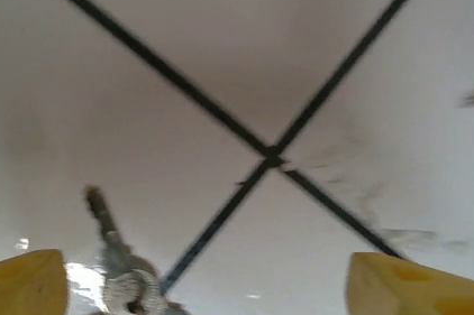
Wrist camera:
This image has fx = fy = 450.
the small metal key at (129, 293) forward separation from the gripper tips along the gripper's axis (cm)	2.1
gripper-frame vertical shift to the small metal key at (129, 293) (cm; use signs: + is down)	3.0
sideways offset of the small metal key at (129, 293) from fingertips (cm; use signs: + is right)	-2.2
